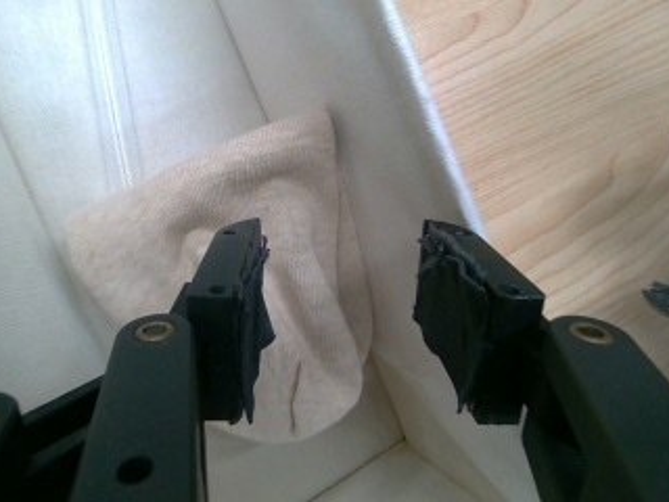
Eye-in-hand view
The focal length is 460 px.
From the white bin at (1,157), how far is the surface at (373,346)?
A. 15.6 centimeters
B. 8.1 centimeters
A. 15.6 centimeters
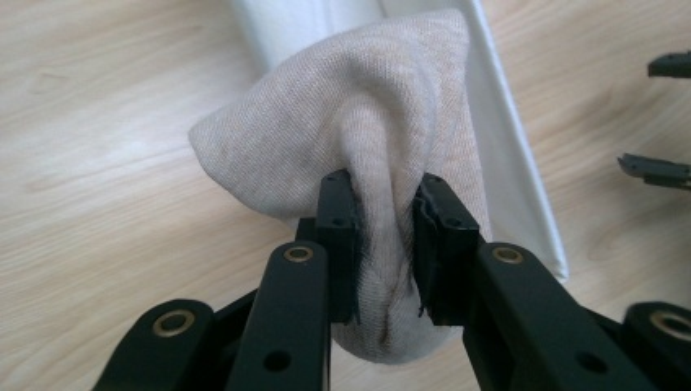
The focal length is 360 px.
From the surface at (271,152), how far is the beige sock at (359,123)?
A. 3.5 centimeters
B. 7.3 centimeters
A. 3.5 centimeters
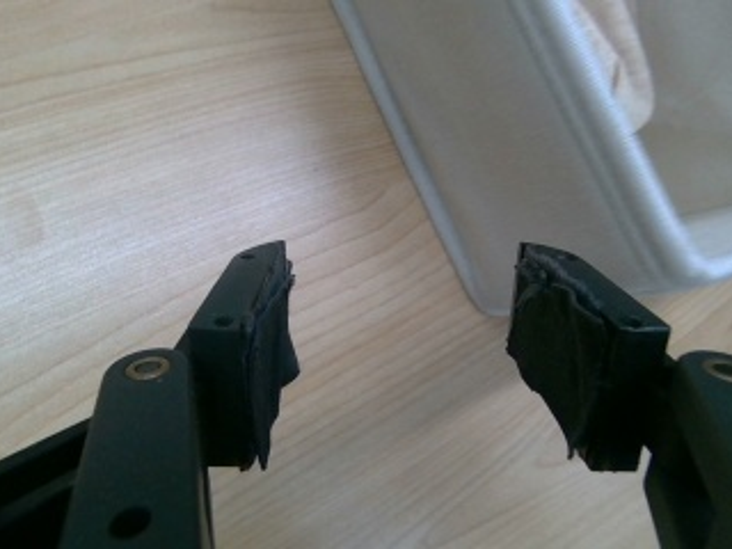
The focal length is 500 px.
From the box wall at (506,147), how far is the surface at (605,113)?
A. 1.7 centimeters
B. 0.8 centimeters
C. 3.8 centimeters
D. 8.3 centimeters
C. 3.8 centimeters
